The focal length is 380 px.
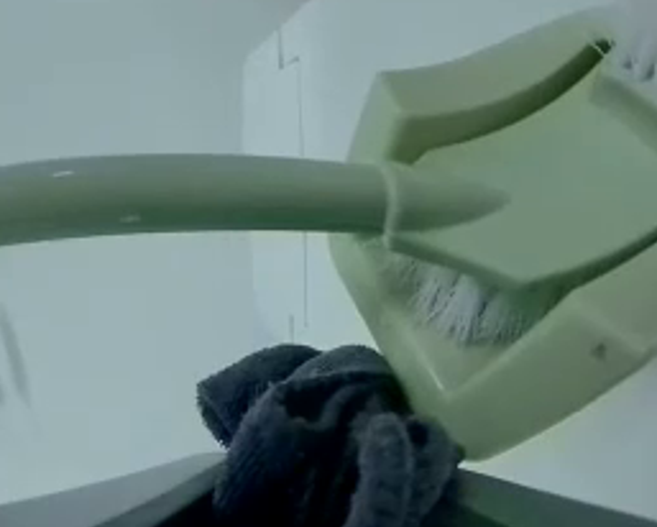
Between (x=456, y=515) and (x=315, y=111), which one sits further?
(x=315, y=111)

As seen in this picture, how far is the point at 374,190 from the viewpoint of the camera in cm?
7.3

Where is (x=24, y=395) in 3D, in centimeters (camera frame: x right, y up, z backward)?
(-56.2, -25.0, -56.9)

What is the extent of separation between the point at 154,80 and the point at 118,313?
0.410 metres

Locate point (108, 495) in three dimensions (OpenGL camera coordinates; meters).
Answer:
(-0.046, -0.050, -0.067)

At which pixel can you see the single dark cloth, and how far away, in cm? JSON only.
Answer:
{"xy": [320, 461], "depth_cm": 8.0}

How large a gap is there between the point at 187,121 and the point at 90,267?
302 millimetres

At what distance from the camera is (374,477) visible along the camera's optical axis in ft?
0.241

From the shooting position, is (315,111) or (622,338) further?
(315,111)

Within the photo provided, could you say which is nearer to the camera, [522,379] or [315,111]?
[522,379]

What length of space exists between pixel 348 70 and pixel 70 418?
2.495ft

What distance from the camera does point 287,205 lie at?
0.066 meters

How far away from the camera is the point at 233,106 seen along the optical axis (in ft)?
2.061

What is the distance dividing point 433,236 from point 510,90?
5.6cm

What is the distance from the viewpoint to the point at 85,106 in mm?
516

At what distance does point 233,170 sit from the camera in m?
0.063

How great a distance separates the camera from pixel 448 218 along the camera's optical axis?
0.080m

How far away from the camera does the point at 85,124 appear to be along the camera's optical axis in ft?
1.718
